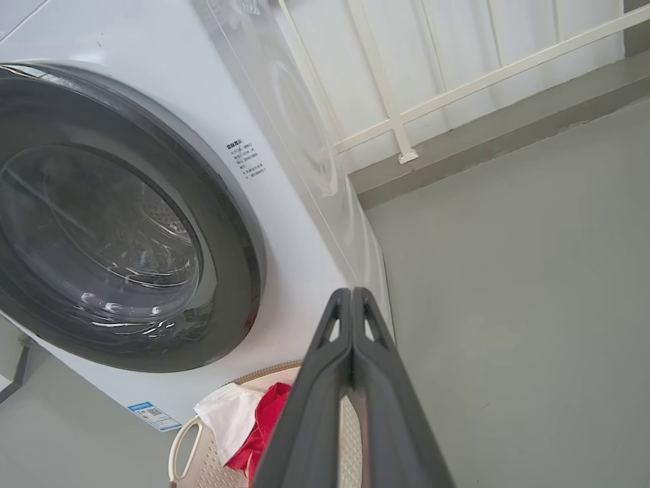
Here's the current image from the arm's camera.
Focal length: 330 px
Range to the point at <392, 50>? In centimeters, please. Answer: 130.3 centimeters.
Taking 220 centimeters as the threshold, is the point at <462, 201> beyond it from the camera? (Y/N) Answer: N.
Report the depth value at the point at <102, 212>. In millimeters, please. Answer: 525 millimeters.
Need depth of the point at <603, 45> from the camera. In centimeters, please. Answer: 125.1 centimeters.
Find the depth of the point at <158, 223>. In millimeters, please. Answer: 528 millimeters.
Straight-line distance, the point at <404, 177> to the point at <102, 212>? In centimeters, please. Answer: 101.6 centimeters.
